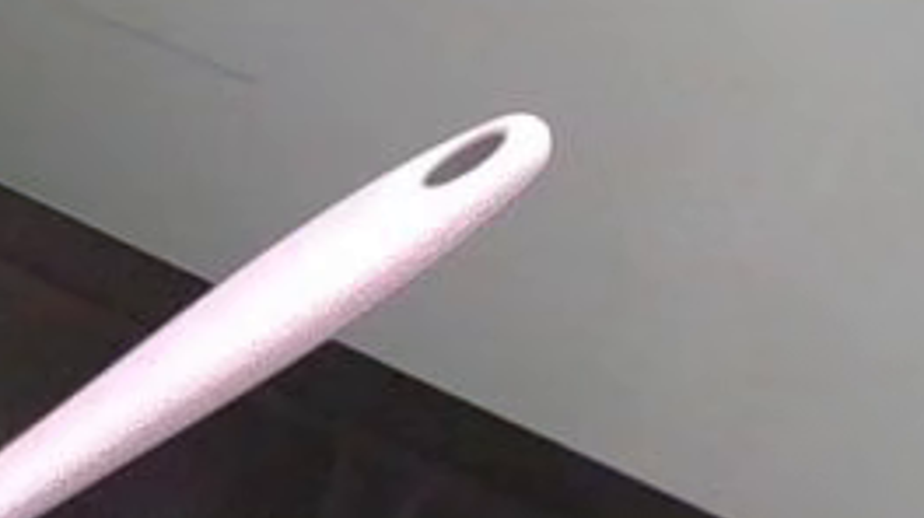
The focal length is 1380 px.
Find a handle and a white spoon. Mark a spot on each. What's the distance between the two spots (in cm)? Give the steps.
Handle: pixel (400, 225), depth ≈ 16.8 cm
White spoon: pixel (460, 183), depth ≈ 16.8 cm
Difference across the image ≈ 0.9 cm
Depth difference = 16.8 - 16.8 = 0.0 cm
Total distance = sqrt(difference across the image^2 + depth difference^2) = sqrt(0.9^2 + 0.0^2) = 0.9 cm
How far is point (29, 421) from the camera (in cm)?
36.8
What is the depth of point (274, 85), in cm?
75.9
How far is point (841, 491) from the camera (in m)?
0.748
